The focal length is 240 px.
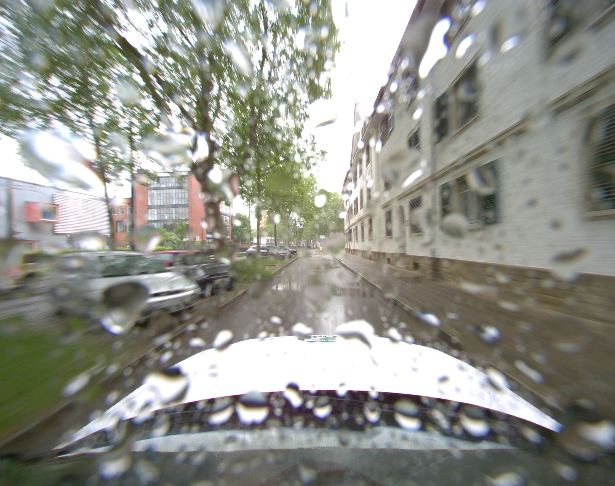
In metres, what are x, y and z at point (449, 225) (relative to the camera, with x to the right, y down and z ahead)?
(4.67, -0.55, 7.72)

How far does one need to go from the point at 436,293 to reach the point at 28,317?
34.7 feet

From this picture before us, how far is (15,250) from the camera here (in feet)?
69.3

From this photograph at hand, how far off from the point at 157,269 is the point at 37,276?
9.81m

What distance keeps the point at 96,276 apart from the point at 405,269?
37.6 feet

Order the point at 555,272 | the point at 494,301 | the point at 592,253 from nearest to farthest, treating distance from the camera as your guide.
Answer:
the point at 592,253
the point at 555,272
the point at 494,301

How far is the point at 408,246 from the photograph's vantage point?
37.8 feet

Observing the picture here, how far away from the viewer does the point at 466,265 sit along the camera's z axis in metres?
6.94

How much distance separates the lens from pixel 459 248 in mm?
7351

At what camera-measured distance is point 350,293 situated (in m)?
7.86

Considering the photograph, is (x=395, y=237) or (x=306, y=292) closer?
(x=306, y=292)

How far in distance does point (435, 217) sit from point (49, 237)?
112ft

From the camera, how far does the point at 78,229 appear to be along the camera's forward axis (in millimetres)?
27171

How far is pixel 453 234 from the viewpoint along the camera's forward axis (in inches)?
301

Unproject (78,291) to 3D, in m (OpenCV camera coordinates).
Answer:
(-4.66, 0.98, 5.03)

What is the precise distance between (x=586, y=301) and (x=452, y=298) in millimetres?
2332

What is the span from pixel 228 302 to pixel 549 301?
746 cm

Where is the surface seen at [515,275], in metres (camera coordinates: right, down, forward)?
(4.65, 0.72, 5.19)

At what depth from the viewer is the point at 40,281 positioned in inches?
399

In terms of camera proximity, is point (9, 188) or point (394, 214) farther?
point (9, 188)

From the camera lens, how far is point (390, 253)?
14.2 meters

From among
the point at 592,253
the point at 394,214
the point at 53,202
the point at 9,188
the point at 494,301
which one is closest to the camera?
the point at 592,253

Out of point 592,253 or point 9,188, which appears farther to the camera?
point 9,188
